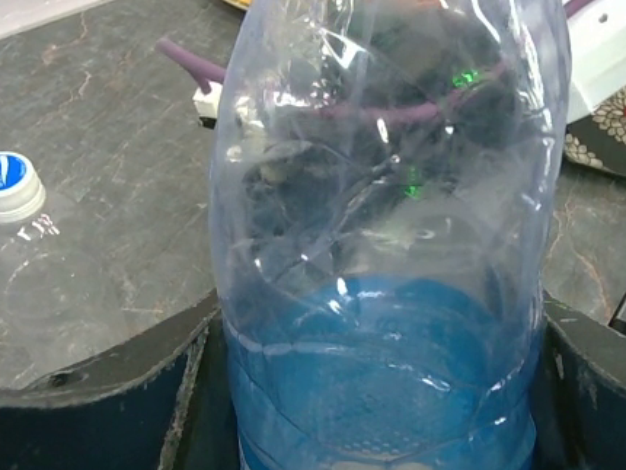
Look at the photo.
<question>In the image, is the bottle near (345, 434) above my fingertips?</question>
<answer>no</answer>
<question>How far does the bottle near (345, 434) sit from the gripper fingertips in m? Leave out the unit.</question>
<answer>0.068</answer>
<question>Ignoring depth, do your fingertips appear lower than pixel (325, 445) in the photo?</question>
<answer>no</answer>
